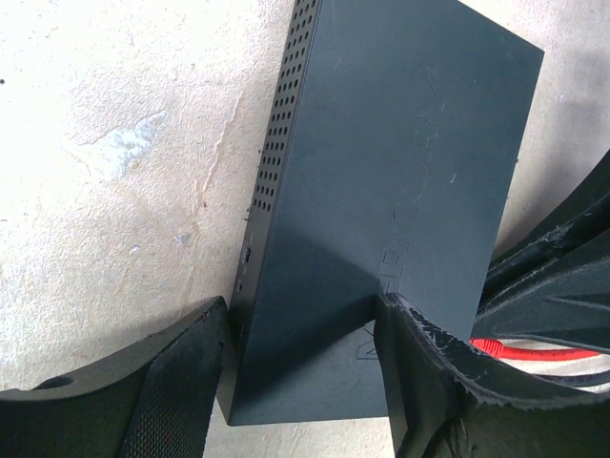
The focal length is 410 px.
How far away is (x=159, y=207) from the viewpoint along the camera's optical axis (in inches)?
5.45

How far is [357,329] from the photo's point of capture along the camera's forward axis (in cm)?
14.7

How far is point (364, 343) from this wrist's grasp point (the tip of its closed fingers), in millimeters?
27

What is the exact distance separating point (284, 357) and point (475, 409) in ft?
0.280

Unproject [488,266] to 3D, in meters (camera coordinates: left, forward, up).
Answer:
(-0.077, 0.167, -0.016)

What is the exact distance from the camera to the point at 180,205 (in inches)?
5.55

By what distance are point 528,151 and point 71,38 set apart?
0.199 meters

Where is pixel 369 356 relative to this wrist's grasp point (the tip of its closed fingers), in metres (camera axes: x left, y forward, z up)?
(-0.023, 0.003, -0.022)

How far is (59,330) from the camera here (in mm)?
133

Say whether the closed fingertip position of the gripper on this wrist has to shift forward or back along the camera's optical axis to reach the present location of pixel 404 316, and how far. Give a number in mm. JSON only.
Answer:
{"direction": "back", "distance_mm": 30}

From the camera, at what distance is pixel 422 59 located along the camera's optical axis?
5.47 inches

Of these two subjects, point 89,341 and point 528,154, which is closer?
point 89,341

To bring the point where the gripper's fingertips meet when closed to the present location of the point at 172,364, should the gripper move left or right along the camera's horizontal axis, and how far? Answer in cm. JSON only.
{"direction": "left", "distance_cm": 3.0}

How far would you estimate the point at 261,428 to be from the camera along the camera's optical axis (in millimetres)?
170

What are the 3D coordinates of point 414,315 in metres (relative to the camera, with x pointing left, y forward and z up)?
(-0.033, 0.122, -0.026)

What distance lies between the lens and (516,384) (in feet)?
0.231

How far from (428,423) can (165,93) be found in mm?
120

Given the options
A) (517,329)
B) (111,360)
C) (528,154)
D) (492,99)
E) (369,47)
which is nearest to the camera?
(111,360)

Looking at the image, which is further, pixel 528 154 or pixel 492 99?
pixel 528 154

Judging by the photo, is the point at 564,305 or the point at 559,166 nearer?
the point at 564,305

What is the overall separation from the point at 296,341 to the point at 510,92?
125mm

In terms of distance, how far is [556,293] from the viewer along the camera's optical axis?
167 millimetres

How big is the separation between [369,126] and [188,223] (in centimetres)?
7.0

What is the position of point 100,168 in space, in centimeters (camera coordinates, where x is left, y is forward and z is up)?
(6.3, 13.0, 1.9)

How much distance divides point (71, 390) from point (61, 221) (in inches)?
3.05

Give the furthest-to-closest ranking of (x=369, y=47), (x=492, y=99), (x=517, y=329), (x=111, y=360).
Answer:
(x=517, y=329) > (x=492, y=99) > (x=369, y=47) > (x=111, y=360)

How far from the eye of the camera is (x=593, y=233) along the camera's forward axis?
164 mm
